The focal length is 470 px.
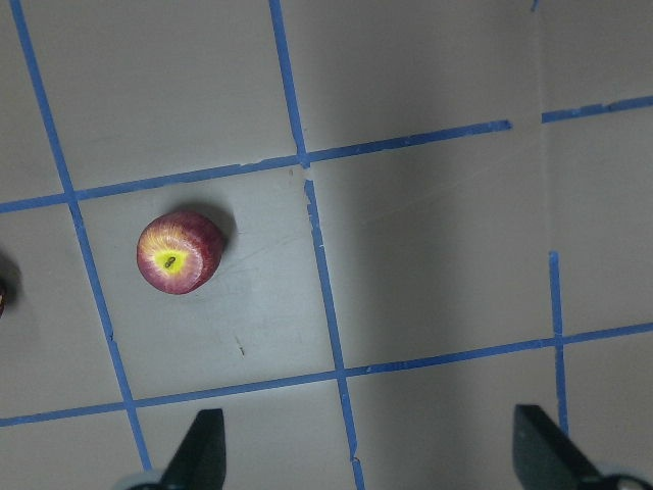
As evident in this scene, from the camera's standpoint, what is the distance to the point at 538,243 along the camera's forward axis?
0.49 meters

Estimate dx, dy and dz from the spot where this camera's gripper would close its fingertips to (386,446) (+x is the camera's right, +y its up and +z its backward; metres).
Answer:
(0.053, -0.173, -0.386)

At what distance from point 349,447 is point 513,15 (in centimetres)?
48.3

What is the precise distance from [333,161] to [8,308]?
38.1cm

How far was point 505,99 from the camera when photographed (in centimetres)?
45.6

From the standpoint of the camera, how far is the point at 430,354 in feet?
1.70

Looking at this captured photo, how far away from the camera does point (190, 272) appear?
0.43 meters

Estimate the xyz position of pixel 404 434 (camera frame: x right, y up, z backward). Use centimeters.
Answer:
(8.6, -21.5, -54.2)

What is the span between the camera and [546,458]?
122mm

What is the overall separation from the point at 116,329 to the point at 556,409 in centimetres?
49.7

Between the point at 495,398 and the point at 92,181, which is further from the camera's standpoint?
the point at 495,398

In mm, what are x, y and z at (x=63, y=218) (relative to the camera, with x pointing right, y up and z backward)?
(-272, 29, -485)

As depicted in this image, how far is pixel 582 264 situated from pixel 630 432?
21.6 centimetres

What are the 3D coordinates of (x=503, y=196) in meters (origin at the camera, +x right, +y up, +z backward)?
(0.176, 0.051, -0.478)

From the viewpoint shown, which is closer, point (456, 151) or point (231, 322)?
point (456, 151)

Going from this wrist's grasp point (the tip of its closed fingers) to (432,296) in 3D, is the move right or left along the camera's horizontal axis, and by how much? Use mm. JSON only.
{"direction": "right", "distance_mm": 97}

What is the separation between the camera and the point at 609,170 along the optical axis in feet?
1.55

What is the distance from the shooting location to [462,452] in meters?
0.55

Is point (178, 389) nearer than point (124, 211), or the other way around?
point (124, 211)

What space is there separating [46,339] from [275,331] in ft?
0.82

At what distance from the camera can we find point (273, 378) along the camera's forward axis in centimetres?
52.6

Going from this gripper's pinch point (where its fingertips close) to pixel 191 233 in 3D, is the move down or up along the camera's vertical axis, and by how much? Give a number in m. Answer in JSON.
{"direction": "up", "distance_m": 0.070}

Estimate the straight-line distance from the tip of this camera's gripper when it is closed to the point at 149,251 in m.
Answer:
0.32

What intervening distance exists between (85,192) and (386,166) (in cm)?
30.4

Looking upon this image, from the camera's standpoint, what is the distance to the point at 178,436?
0.54m
